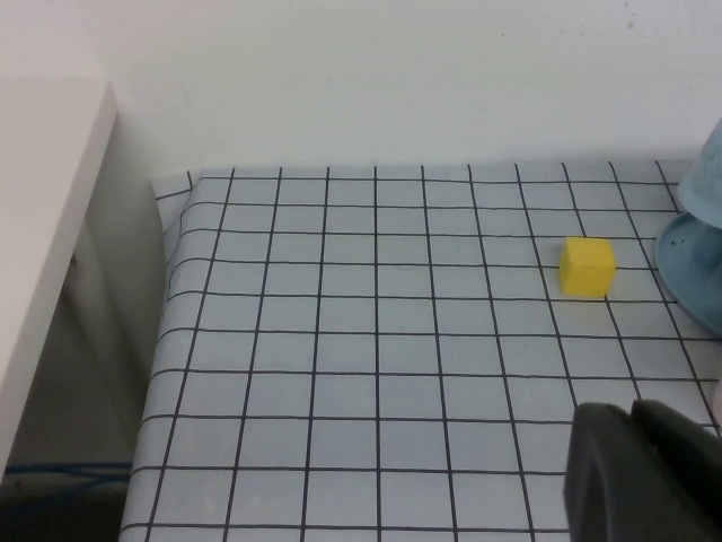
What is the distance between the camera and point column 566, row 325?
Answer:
594 mm
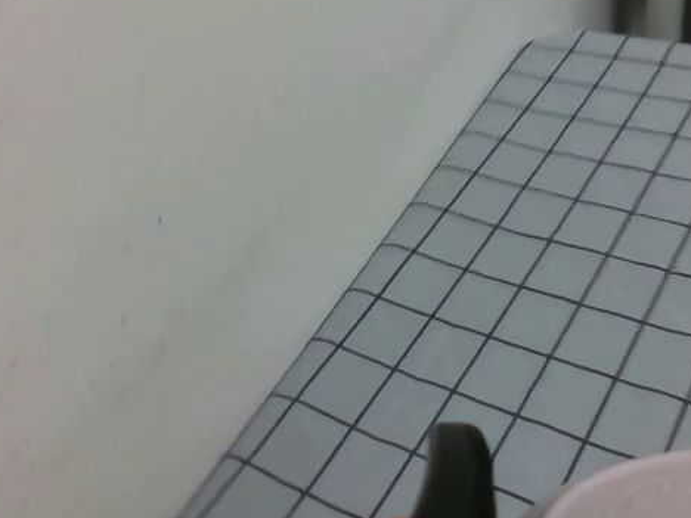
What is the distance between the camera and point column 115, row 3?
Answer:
399 mm
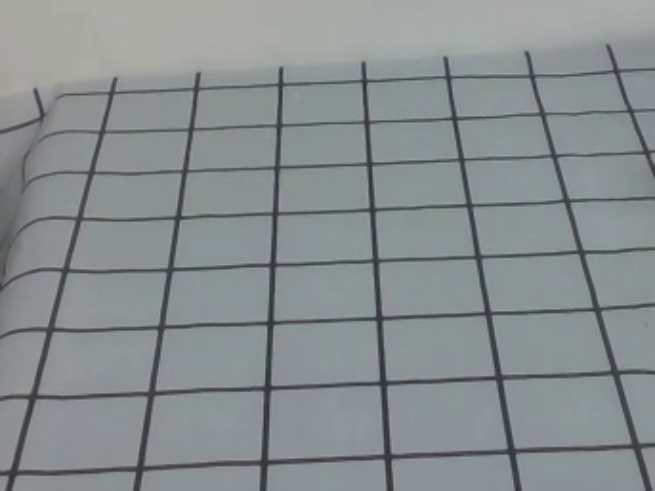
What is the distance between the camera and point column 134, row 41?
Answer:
731 mm
